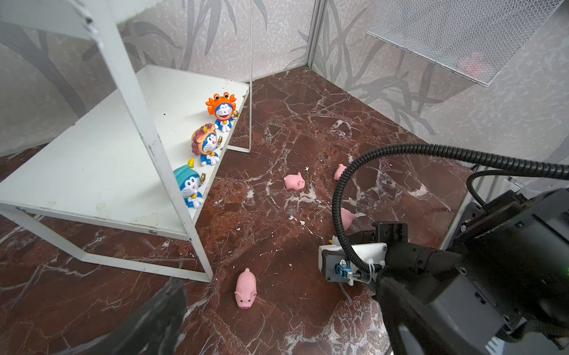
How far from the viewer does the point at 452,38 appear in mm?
512

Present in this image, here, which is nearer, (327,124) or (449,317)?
(449,317)

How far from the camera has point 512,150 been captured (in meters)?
0.571

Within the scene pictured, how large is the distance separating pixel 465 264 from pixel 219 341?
1.010 feet

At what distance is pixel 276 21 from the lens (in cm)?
69.8

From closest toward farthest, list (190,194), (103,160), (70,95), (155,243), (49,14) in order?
(49,14), (190,194), (103,160), (155,243), (70,95)

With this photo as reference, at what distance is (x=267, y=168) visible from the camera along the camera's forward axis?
48.5 cm

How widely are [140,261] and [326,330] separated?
31.3cm

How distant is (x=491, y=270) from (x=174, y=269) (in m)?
0.396

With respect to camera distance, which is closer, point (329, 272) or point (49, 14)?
point (49, 14)

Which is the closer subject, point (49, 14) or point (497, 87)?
point (49, 14)

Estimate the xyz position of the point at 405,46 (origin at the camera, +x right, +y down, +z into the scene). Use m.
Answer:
(0.336, -0.341, 0.553)

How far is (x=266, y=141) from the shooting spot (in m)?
0.540

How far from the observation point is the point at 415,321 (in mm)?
70

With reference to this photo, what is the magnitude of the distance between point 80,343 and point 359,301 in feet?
1.311

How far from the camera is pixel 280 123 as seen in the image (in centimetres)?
59.6

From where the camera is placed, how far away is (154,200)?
0.703 feet

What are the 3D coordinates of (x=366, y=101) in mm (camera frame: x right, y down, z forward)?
(332, -289, 811)

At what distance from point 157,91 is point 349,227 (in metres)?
0.428

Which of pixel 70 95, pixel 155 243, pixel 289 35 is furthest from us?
pixel 289 35

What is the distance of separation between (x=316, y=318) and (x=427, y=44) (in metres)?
0.695

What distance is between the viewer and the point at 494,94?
547mm

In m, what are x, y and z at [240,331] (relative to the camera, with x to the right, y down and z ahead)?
(-0.065, 0.209, 0.290)
